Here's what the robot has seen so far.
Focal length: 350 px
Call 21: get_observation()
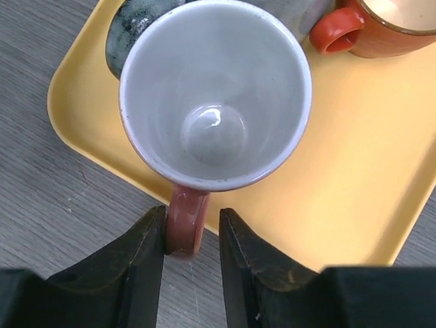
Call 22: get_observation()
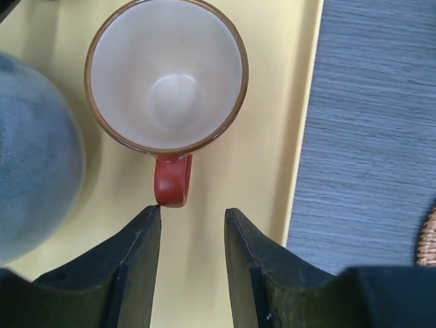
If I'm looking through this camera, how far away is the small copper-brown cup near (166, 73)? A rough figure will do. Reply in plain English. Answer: From where the picture was taken, the small copper-brown cup near (166, 73) is about 6 inches away.
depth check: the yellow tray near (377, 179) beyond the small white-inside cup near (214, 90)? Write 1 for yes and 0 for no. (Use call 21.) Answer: 1
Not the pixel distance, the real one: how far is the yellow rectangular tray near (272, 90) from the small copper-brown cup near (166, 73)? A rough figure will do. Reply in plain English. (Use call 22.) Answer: The actual distance between the yellow rectangular tray near (272, 90) and the small copper-brown cup near (166, 73) is close to 3 inches.
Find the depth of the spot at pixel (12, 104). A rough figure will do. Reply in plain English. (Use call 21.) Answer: The depth of the spot at pixel (12, 104) is 8 inches.
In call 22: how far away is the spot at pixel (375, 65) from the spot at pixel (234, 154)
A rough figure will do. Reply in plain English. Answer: Going straight from the spot at pixel (234, 154) to the spot at pixel (375, 65) covers 4 inches.
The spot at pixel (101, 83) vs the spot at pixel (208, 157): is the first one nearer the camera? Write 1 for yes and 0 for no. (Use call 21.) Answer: 0
